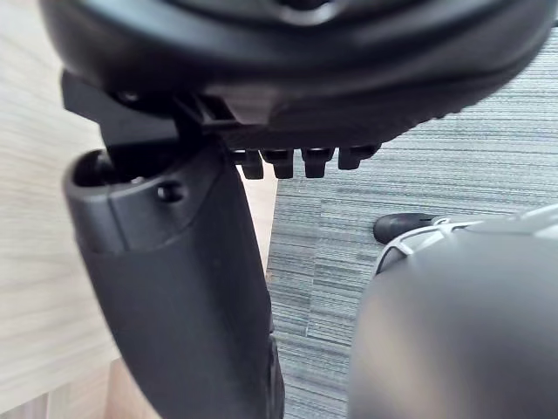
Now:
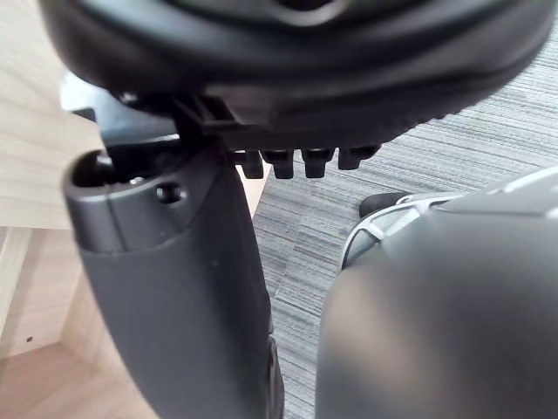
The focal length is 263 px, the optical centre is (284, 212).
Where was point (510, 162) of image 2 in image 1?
[511, 155]
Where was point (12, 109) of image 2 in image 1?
[28, 293]
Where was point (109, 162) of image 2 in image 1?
on the gripper
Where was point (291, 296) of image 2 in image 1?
[322, 331]
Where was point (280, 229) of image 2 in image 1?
[296, 265]
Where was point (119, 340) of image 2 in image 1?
on the gripper
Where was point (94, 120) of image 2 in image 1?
on the gripper
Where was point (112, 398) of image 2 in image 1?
out of view
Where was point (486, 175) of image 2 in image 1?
[490, 173]
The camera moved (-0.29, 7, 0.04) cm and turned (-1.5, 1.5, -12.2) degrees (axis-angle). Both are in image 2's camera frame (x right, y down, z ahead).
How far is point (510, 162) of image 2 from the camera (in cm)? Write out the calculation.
Match in image 1: (511, 155)
Lens distortion: small
Corrected for the turn = (511, 155) rotated by (1.5, -1.5, 12.2) degrees = (507, 197)
Shift in y = 197 − 162 = 35 px
Pixels from centre = 197 − 212 = -15 px
Depth = (focal length × move down − pixels from centre × move ahead) / shift = (263 × 7 − (-15) × 0.04) / 35 = (1841 − (-0.6)) / 35 = 1841.6 / 35 = 52.6 cm
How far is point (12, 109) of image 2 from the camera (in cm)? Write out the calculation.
Match in image 1: (28, 293)
Lens distortion: too large to triangulate
Depth by eye ≈ 15.0 cm
